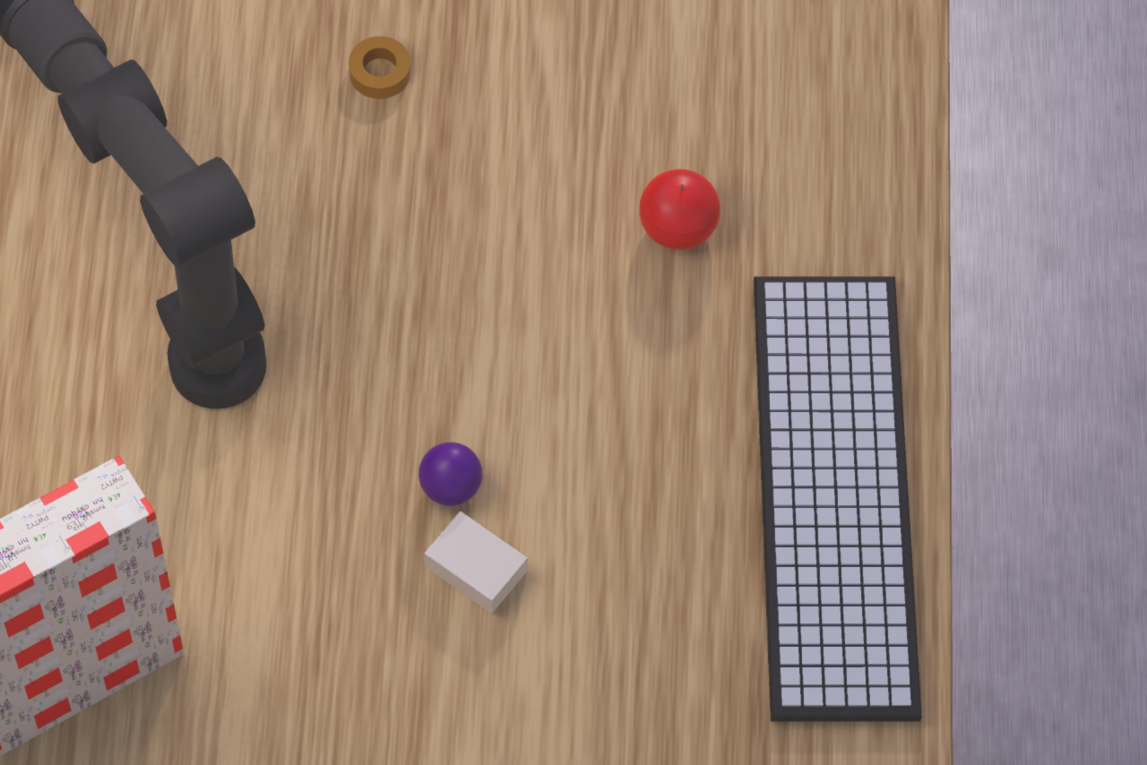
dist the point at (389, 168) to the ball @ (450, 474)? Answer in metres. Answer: around 0.35 meters
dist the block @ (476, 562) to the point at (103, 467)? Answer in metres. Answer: around 0.40 meters
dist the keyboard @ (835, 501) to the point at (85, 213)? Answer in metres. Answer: around 0.75 meters
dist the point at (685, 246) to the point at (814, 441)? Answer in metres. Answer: around 0.22 meters
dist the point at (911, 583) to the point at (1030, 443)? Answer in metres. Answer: around 1.06 meters
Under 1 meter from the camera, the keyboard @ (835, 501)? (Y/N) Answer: N
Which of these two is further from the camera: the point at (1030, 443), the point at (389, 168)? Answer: the point at (1030, 443)
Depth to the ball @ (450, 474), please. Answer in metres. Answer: around 2.99 meters
